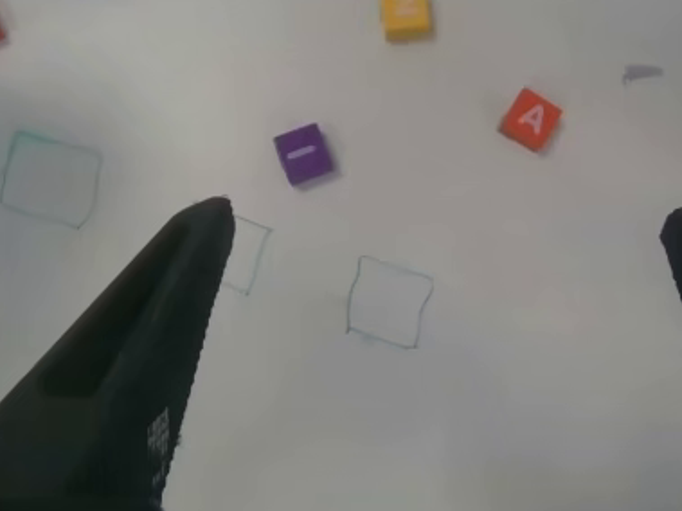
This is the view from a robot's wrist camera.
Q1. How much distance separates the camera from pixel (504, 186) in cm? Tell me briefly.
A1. I'd say 37.9 cm.

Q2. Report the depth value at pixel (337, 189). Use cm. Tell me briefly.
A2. Estimated at 38.3 cm.

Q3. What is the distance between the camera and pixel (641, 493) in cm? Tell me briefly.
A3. Approximately 36.0 cm.

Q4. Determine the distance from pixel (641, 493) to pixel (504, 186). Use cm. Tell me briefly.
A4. About 21.9 cm apart.

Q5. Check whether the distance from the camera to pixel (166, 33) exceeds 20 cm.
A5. yes

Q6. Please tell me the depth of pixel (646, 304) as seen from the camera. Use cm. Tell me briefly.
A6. Its depth is about 36.9 cm.

